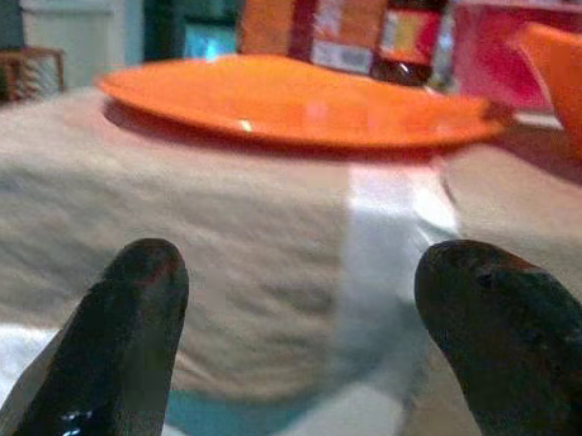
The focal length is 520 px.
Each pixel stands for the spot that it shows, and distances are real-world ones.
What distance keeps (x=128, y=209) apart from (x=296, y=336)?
83mm

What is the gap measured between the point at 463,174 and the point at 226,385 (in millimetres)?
139

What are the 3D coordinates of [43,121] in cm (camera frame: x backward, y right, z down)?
(-24.1, -11.7, -4.6)

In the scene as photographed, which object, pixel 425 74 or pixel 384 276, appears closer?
pixel 384 276

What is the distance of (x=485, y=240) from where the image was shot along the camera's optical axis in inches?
7.31

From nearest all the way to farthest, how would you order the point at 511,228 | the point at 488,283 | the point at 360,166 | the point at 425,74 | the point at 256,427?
the point at 488,283
the point at 511,228
the point at 360,166
the point at 256,427
the point at 425,74

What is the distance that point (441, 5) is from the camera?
0.520 metres

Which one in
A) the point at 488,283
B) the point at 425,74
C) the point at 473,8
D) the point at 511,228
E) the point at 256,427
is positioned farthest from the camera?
the point at 425,74

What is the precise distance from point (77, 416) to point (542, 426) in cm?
5.7

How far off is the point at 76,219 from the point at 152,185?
0.037 metres

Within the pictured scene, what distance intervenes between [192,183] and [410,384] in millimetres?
127

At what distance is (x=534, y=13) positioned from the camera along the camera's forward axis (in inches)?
16.29

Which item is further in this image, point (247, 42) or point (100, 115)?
point (247, 42)

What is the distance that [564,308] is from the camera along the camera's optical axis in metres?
0.071

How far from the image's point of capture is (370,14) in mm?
567

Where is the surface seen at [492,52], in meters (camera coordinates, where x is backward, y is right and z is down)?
(-0.443, 0.169, -0.139)

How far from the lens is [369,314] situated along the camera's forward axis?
0.202 metres

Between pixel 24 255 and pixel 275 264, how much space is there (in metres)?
0.111

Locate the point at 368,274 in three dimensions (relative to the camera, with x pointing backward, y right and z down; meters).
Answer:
(-0.194, 0.028, 0.021)

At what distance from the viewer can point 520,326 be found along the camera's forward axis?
71mm

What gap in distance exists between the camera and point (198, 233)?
197 millimetres

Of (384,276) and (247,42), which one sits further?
(247,42)

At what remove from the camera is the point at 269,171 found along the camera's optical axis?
20.8 centimetres
